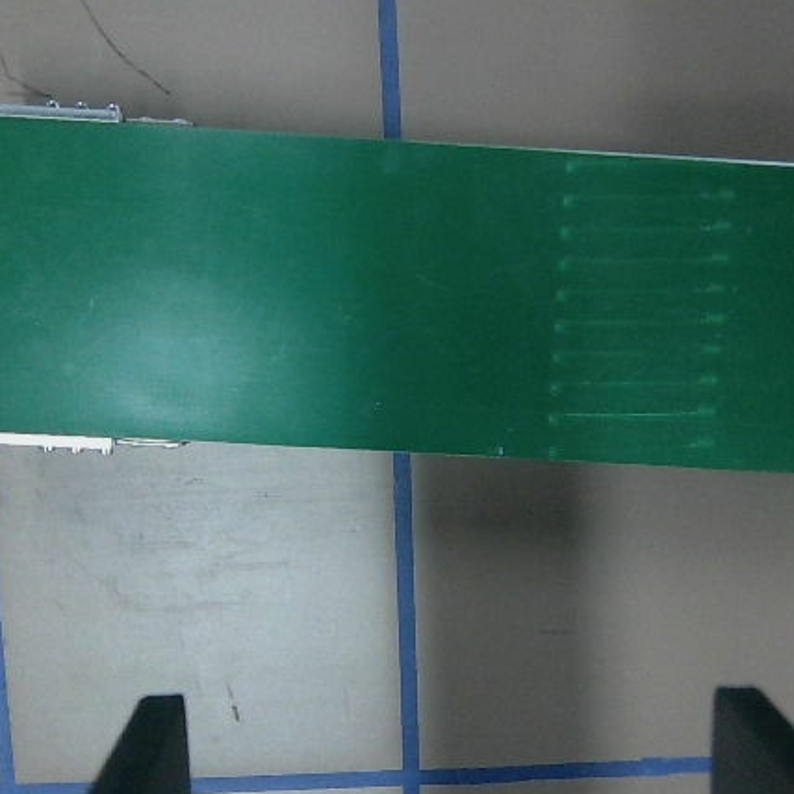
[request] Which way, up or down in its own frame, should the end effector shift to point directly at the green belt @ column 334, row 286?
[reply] up
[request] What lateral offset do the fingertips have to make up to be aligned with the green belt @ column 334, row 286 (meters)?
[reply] left by 0.03
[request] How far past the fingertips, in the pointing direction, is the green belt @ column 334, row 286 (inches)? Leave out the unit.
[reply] 10
